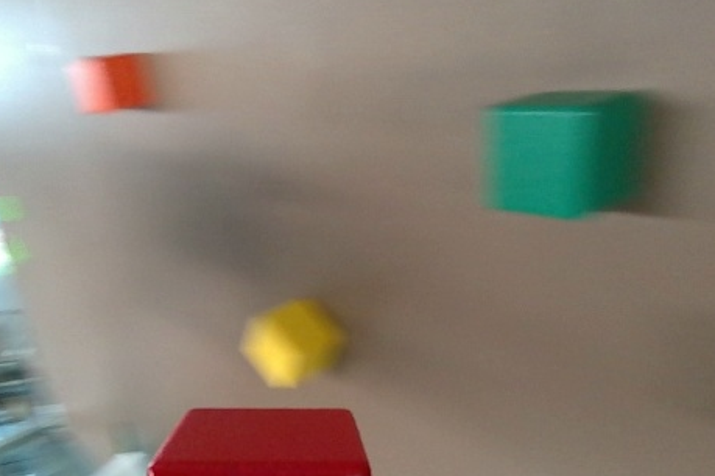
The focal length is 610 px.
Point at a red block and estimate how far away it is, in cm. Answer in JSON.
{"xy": [109, 83], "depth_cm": 57.6}
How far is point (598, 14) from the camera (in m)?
0.271
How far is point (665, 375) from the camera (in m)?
0.307
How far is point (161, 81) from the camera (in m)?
0.581
